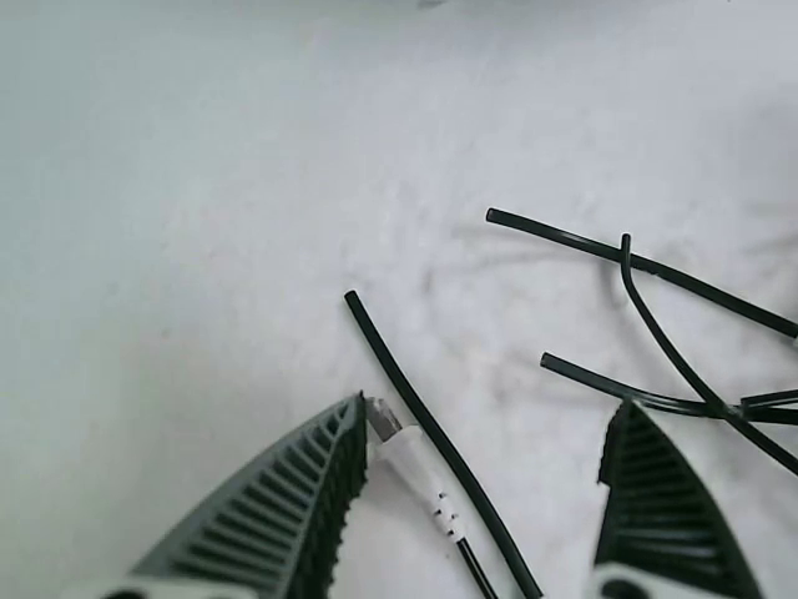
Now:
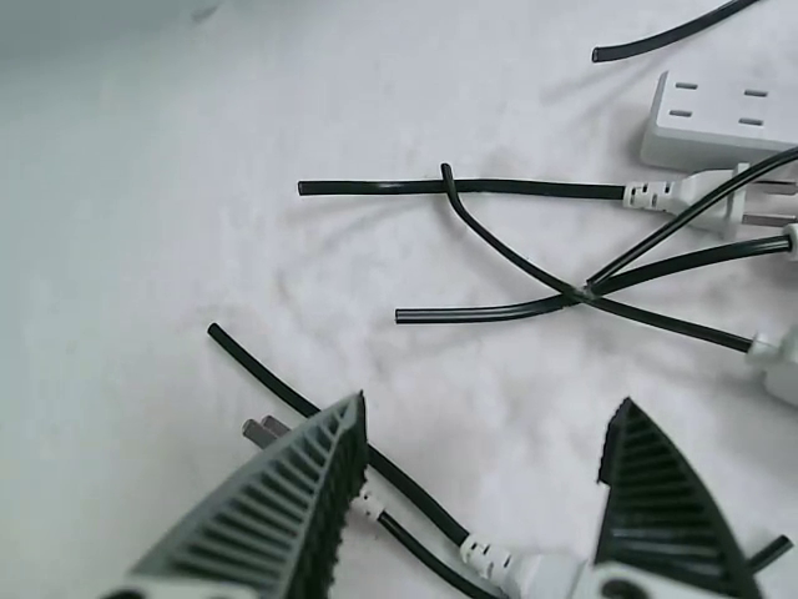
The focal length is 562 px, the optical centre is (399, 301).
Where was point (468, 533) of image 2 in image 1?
[540, 593]
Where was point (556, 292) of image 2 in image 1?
[701, 399]
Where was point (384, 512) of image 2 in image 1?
[464, 538]
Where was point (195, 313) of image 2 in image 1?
[335, 272]
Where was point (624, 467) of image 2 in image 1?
on the gripper
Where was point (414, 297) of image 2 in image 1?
[554, 345]
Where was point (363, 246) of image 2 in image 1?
[518, 277]
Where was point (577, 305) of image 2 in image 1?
[718, 420]
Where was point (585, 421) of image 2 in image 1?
hidden
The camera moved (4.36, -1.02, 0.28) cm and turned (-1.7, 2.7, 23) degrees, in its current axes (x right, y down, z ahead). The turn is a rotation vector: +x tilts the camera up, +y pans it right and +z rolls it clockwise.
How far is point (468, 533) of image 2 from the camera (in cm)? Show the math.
Match in image 1: (540, 593)
Lens distortion: small
Corrected for the turn = (540, 593) rotated by (1.7, -2.7, -23) degrees = (607, 498)
Shift in x = 607 − 468 = 139 px
Pixels from centre = 607 − 399 = 208 px
Depth = (focal length × move right − pixels from centre × move ahead) ÷ shift = (562 × 4.36 − 208 × 0.28) ÷ 139 = (2450.32 − 58.24) ÷ 139 = 2392.08 ÷ 139 = 17.2 cm
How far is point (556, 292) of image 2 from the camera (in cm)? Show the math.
Match in image 1: (701, 399)
Lens distortion: small
Corrected for the turn = (701, 399) rotated by (1.7, -2.7, -23) degrees = (678, 263)
Shift in x = 678 − 556 = 122 px
Pixels from centre = 678 − 399 = 279 px
Depth = (focal length × move right − pixels from centre × move ahead) ÷ shift = (562 × 4.36 − 279 × 0.28) ÷ 122 = (2450.32 − 78.12) ÷ 122 = 2372.2 ÷ 122 = 19.4 cm
